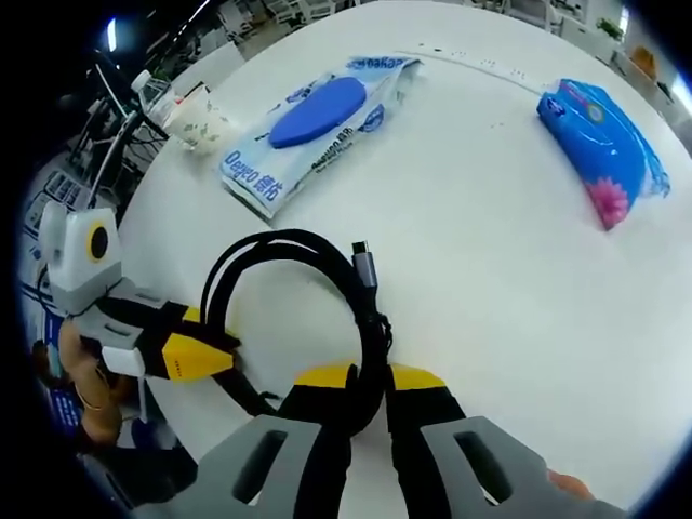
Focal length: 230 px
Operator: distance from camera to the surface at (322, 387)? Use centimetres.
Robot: Around 8.3 cm.
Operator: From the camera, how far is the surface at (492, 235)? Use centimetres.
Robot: Looks like 13.6 cm.
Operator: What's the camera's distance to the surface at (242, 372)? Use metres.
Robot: Somewhere near 0.144 m.
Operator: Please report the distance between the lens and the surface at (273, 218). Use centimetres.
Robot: Estimated at 17.3 cm.
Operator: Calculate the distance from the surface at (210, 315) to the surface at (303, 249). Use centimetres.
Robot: I'd say 9.2 cm.
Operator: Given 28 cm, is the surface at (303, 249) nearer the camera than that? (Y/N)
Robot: Y.
